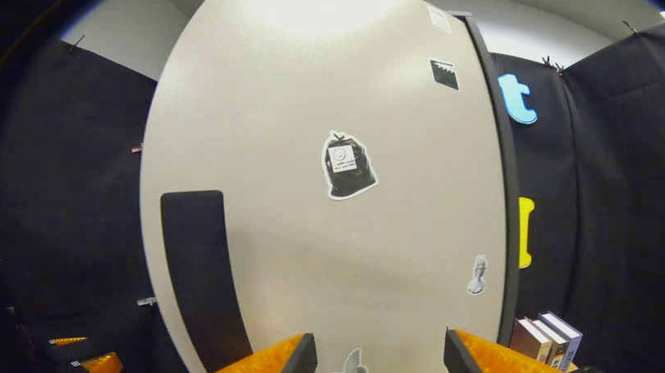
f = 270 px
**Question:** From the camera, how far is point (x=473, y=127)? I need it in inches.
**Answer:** 10.6 in

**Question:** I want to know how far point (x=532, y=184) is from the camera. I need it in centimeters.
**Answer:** 78.4 cm

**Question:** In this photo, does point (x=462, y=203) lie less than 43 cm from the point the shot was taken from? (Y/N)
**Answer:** Y

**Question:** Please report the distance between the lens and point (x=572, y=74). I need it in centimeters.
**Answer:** 71.7 cm

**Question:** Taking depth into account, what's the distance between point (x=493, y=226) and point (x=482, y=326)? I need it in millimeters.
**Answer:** 143 mm

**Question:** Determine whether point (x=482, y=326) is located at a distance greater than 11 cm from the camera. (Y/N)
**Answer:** Y

